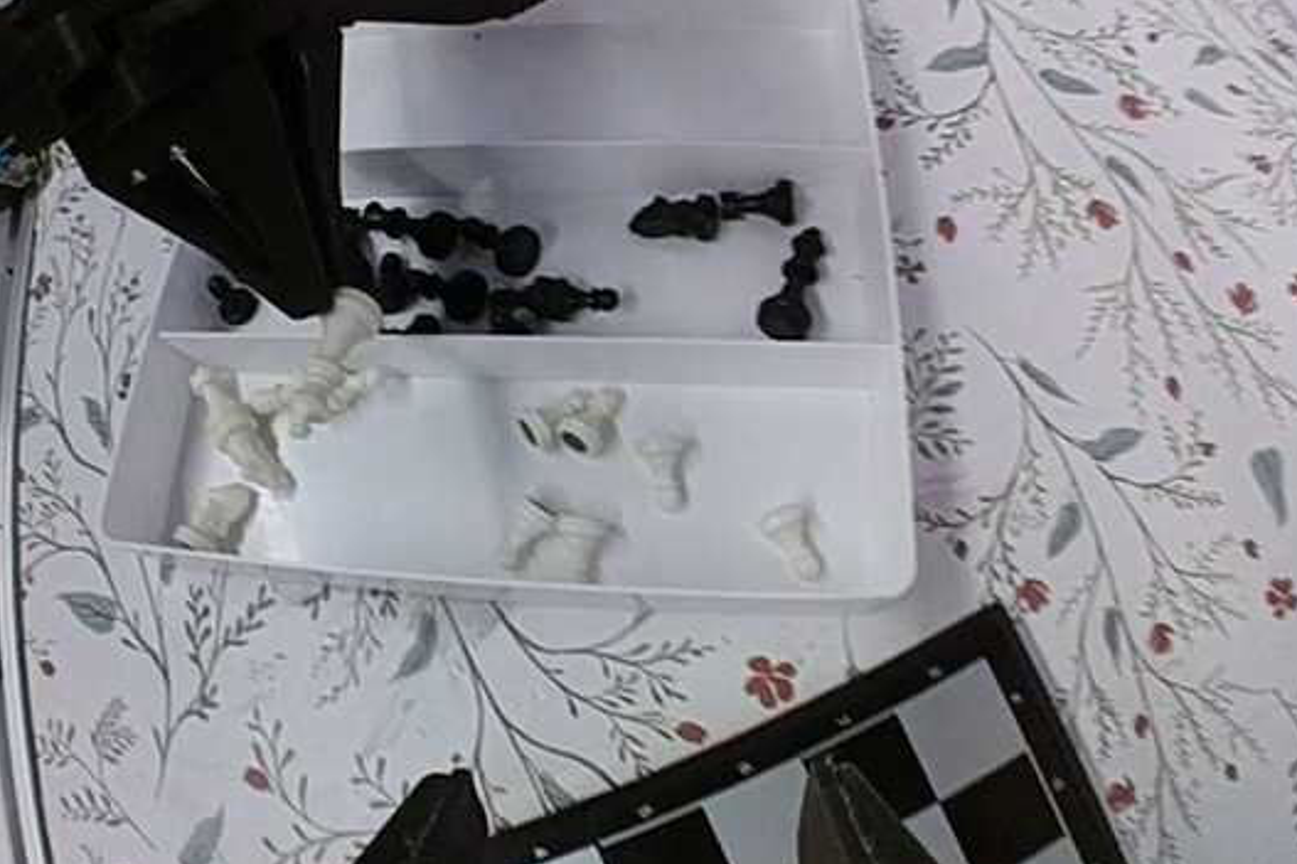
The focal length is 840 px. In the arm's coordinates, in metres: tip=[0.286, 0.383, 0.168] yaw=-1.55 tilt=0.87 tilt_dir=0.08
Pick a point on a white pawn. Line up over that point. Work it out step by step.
White pawn: at (215, 525)
Where the gripper would land: (675, 768)
Offset right in the picture ≈ -0.158 m
Offset up in the picture ≈ 0.077 m
Picture right, in the arm's axes = (cos(yaw), sin(yaw)) = (cos(-1.55), sin(-1.55)) = (0.021, -1.000)
Picture up, in the arm's axes = (-sin(yaw), cos(yaw)) = (1.000, 0.021)
Move = offset right × picture right + offset up × picture up = -0.158 × (0.021, -1.000) + 0.077 × (1.000, 0.021) = (0.074, 0.160) m
New position = tip + move = (0.286, 0.383) + (0.074, 0.160) = (0.360, 0.543) m
Length of the move = √(0.074² + 0.160²) = 0.176 m
Already lined up (within 0.02 m)? 0.176 ≥ 0.02, so no
